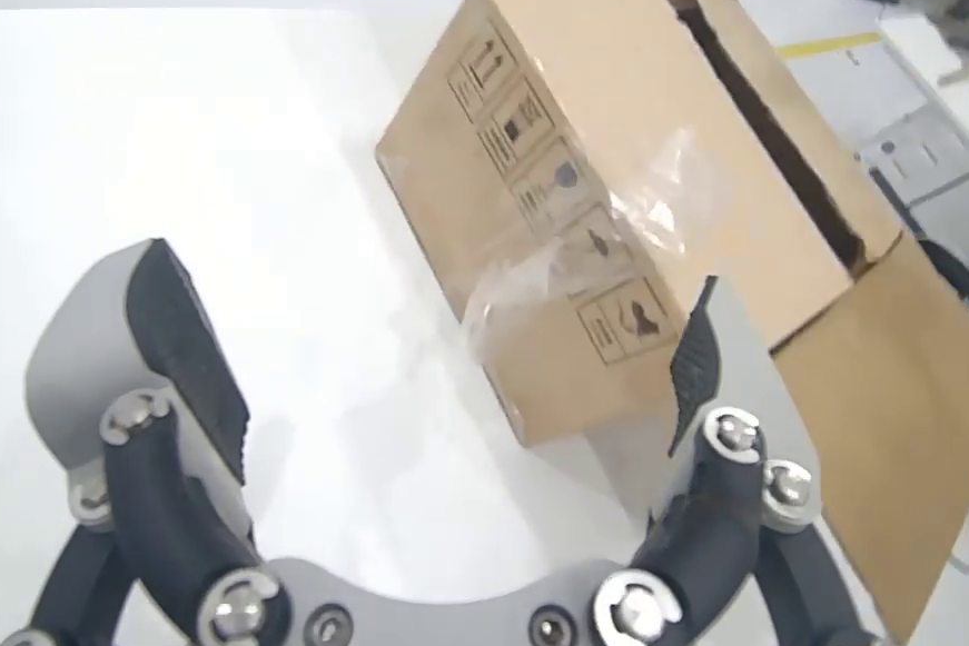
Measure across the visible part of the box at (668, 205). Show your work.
Actual span ≈ 29.1 cm
Edge pixels: (474, 336), (813, 108)
Apparent span = √((813 - 474)² + (336 - 108)²) = 409 px
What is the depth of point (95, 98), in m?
0.317
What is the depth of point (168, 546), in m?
0.067
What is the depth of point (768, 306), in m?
0.239
